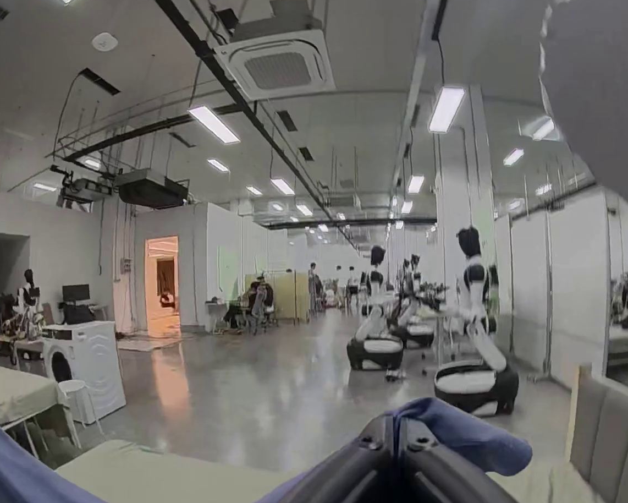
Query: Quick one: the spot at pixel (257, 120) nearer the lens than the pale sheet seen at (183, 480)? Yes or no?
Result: No.
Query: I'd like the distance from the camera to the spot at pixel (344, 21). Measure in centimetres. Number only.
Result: 436.0
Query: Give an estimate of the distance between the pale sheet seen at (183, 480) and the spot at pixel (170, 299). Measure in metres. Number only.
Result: 7.652
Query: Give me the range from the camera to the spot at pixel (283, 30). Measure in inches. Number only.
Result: 98.1
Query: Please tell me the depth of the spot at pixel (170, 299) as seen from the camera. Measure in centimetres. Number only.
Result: 778.7
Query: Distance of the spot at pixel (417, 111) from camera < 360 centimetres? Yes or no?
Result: No.
